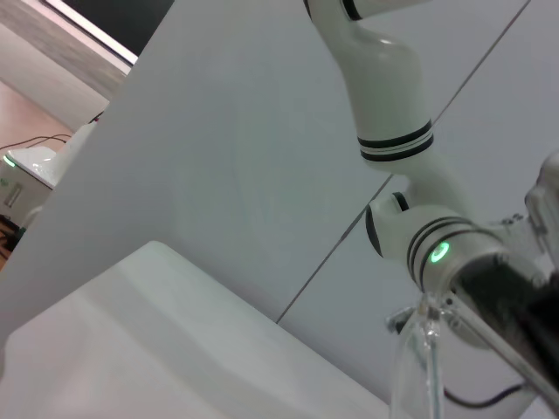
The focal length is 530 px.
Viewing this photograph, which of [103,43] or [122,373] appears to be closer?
[122,373]

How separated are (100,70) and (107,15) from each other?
3.160 feet

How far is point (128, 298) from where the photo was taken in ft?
1.823

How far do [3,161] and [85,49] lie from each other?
3.859m

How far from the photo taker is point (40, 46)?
438.4 cm

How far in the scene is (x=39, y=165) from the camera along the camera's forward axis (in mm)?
2028

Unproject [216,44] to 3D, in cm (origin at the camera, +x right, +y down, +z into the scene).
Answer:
(-9.2, -22.2, 70.8)

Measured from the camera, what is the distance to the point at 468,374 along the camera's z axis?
770 mm

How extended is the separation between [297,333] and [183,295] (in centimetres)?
20.4

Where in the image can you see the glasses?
(410,375)

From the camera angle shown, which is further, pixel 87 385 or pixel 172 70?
pixel 172 70

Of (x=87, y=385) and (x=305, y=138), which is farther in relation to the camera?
(x=305, y=138)

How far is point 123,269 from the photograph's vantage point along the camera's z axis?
0.602 metres

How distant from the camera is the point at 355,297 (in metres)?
0.759

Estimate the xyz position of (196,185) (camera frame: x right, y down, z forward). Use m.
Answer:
(-0.124, -0.037, 0.743)

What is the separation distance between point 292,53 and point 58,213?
40.1 centimetres

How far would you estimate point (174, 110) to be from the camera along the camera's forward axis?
2.383 ft

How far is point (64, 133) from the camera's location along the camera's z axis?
3.257 m
